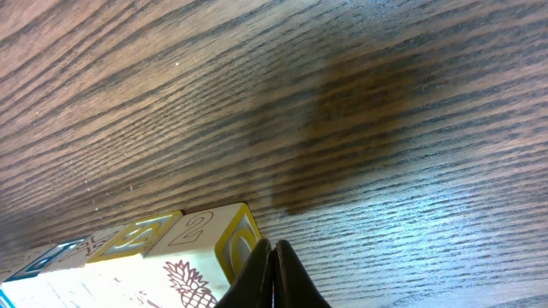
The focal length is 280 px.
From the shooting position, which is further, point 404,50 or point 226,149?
point 226,149

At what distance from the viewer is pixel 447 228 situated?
3.74 inches

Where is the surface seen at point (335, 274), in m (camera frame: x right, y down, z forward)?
(0.026, 0.050, 0.114)

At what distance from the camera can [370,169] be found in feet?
0.311

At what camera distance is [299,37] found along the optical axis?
0.085 m

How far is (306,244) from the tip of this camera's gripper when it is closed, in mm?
23

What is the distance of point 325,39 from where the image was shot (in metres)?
0.084

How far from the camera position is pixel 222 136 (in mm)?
104

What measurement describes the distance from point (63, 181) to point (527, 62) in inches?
7.30

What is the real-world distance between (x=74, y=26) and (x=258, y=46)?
2.85 inches

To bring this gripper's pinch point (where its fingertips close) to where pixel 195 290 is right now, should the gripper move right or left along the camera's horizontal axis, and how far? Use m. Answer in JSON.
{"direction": "left", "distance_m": 0.025}

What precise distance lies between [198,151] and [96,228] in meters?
0.080

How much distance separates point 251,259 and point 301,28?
0.069 metres

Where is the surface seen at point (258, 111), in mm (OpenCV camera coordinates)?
(-5, -14, 97)

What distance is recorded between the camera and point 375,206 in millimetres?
99

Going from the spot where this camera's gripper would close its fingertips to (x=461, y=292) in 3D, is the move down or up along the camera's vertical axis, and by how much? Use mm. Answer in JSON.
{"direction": "down", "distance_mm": 17}

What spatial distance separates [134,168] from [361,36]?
0.104 metres

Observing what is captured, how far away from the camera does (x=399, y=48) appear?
80 millimetres

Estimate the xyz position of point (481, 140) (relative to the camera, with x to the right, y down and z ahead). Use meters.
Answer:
(0.063, -0.004, 0.083)

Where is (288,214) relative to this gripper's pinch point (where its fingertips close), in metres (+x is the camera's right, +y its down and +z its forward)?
(0.007, -0.011, 0.014)

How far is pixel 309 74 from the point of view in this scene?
0.089 meters

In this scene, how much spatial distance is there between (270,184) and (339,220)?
1.16 inches

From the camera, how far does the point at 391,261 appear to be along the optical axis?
0.346 ft

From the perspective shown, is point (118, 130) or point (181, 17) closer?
point (181, 17)

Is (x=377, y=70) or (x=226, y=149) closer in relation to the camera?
(x=377, y=70)
